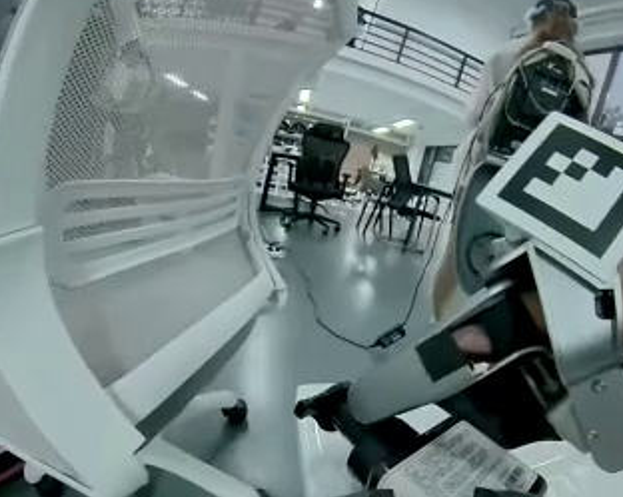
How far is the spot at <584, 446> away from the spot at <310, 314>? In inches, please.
57.5
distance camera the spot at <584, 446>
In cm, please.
7.3
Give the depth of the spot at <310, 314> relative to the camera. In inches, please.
59.4
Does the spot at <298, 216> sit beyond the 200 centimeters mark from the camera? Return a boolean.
true
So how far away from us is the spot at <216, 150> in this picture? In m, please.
0.429
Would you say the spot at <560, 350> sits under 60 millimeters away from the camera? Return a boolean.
false
